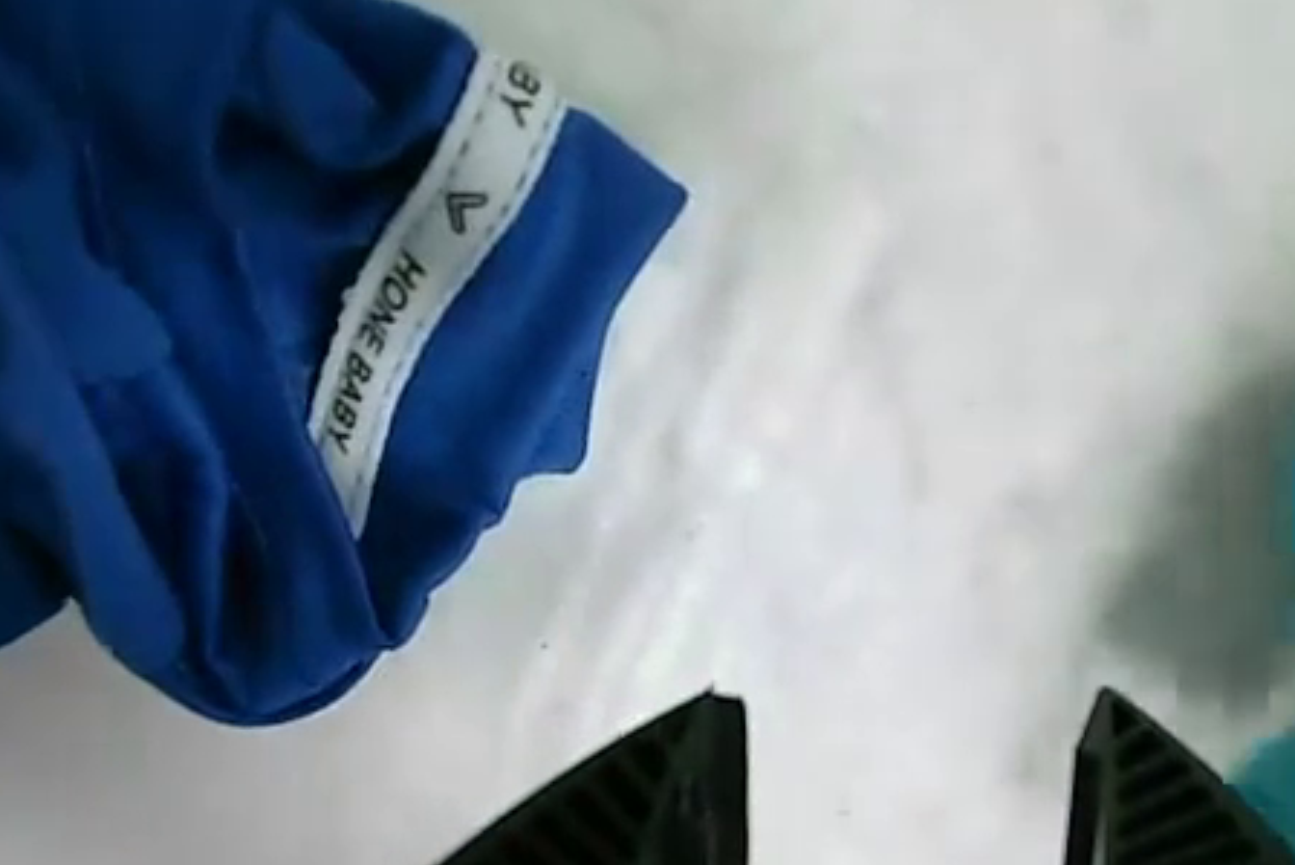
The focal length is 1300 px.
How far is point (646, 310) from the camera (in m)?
0.17
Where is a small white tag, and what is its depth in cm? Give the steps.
Location: (481, 175)
Endpoints: (365, 260), (450, 303)
Apparent size = sqrt((450 - 365)^2 + (303 - 260)^2) = 95 px
Actual size: about 1.0 cm
Distance from the camera = focal length * actual size / apparent size = 1300 * 1.0 / 95 = 13.7 cm
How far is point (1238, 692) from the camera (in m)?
0.20
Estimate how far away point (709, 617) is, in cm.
18.9
